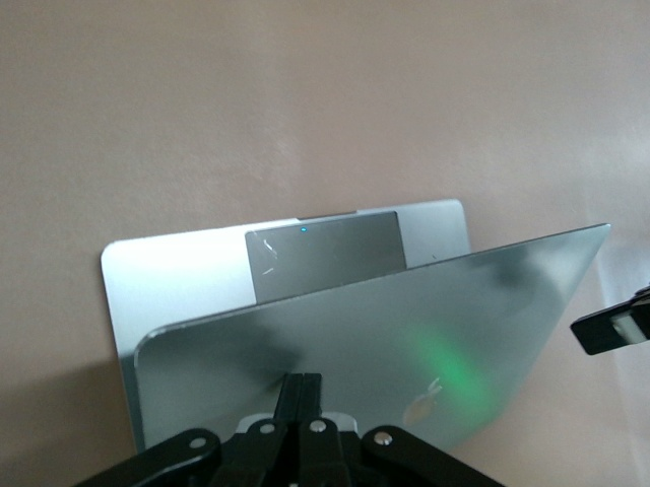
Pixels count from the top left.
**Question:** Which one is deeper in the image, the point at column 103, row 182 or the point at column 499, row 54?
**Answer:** The point at column 499, row 54.

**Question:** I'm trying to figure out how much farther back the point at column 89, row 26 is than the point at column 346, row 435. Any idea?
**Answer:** Roughly 108 millimeters.

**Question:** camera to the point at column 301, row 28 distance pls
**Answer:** Roughly 306 millimeters.

